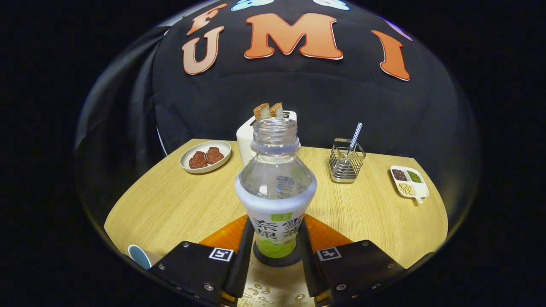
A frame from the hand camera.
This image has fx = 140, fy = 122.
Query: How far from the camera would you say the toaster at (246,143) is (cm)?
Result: That's 25.6cm.
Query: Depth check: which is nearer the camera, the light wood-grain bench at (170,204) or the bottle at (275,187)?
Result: The bottle is nearer the lens.
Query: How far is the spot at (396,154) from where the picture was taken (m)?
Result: Close to 0.433m.
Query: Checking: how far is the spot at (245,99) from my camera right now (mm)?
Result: Estimated at 490mm.
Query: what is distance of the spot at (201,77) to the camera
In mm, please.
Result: Its depth is about 471mm.
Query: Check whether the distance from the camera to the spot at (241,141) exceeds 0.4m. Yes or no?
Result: no
